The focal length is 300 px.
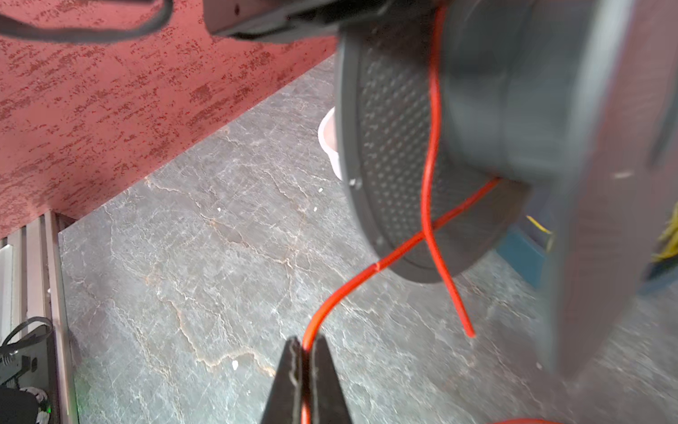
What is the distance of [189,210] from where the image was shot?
1.354ft

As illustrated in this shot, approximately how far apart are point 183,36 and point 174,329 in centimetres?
40.7

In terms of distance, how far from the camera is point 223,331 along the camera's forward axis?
319 mm

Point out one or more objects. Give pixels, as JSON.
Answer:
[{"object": "cable", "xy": [344, 290]}, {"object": "spool", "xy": [494, 75]}]

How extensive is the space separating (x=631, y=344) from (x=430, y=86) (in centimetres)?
28.9

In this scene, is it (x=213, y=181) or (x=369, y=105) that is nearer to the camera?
(x=369, y=105)

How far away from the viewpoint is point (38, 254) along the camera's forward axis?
1.325 ft

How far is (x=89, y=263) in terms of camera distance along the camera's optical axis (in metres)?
0.384

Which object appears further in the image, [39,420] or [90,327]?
[90,327]

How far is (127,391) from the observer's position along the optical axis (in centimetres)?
29.6

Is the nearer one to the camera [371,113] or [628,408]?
[371,113]

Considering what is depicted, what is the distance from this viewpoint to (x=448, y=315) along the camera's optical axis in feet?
1.008

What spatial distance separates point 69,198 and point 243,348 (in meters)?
0.418

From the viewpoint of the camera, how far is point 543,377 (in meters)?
0.276

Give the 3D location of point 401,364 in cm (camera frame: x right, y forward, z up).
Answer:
(5.2, 29.0, -12.3)

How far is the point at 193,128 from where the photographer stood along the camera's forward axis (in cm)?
53.9

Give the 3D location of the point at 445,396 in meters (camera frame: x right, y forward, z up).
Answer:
(0.083, 0.275, -0.139)

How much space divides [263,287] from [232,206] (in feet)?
0.416
